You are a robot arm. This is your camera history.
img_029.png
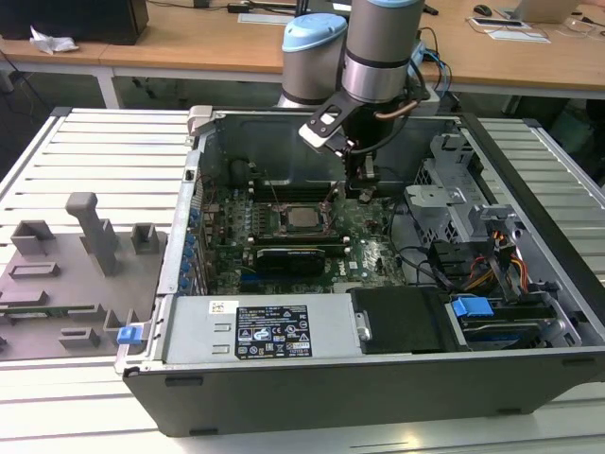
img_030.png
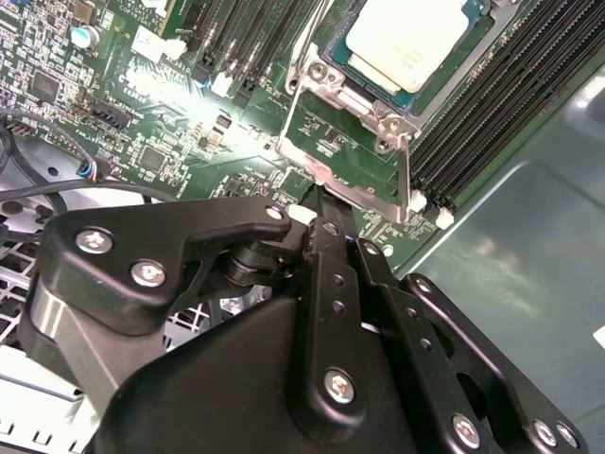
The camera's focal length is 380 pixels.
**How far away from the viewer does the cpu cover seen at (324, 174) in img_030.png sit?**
16.5 cm

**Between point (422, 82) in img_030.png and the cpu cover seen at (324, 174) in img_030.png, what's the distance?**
6.5 cm

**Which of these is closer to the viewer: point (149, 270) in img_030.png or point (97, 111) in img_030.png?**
point (149, 270) in img_030.png

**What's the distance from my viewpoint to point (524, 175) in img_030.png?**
19.1 cm

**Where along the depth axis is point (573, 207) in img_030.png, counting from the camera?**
15.9 cm

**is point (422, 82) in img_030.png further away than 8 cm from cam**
yes

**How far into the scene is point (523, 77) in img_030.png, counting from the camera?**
17.9 cm

